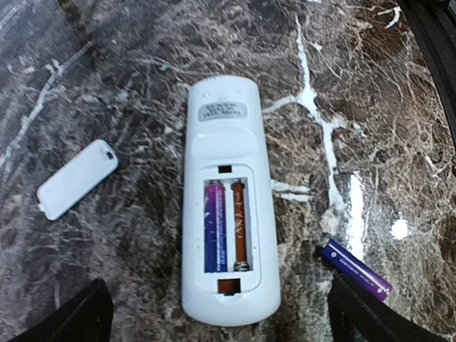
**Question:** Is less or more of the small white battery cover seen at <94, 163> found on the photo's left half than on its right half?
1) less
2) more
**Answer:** 2

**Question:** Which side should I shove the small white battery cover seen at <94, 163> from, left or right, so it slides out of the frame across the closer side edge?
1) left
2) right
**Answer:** 2

